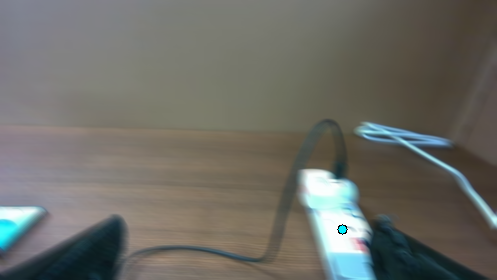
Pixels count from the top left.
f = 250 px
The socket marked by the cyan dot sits 10.4 inches from the gripper's fingertips.
